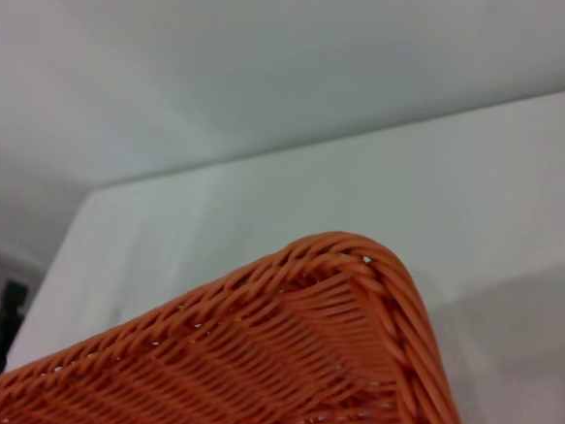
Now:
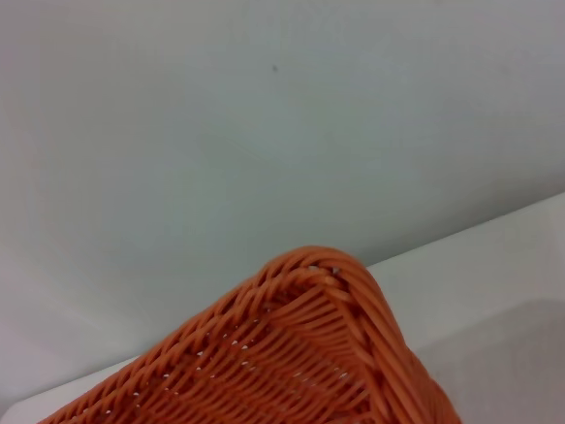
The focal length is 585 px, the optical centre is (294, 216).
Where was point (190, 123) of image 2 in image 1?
out of view
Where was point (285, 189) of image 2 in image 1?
[422, 15]
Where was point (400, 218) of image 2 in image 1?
[543, 61]
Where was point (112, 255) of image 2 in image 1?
[216, 64]
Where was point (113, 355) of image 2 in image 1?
[198, 160]
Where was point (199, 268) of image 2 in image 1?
[303, 88]
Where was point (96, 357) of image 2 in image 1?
[181, 159]
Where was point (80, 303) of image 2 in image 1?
[175, 107]
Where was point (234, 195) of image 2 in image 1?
[362, 15]
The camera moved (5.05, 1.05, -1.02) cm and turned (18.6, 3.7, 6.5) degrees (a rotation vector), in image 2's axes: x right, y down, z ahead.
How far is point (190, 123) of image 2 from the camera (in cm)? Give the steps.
Same point in image 1: out of view, so can't triangulate
Estimated depth ~ 35.0 cm
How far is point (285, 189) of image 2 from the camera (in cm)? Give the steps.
Same point in image 1: (422, 15)
Lens distortion: small
Without the rotation = (422, 15) rotated by (-18.6, -3.7, -6.5) degrees = (365, 203)
Shift in x = 365 - 285 = 80 px
Pixels from centre = 365 - 294 = 71 px
Depth = (focal length * move right - pixels from centre * move ahead) / shift = (585 * 5.05 - 71 * (-1.02)) / 80 = (2954.25 - (-72.42)) / 80 = 3026.67 / 80 = 37.8 cm
